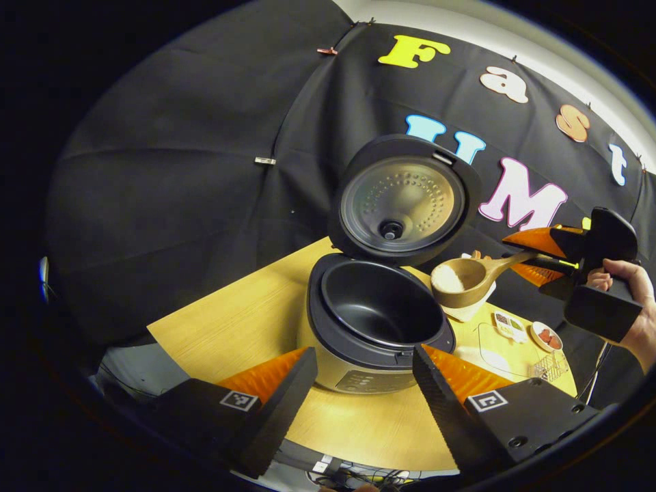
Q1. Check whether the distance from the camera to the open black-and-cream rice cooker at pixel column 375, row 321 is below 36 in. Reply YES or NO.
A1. YES

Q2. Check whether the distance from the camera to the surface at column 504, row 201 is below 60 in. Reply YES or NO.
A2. YES

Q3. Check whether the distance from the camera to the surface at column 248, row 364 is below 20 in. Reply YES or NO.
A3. YES

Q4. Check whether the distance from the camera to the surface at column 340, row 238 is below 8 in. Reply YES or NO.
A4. NO

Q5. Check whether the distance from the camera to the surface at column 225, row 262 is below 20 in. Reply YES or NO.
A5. NO

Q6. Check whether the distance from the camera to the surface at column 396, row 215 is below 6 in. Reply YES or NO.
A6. NO

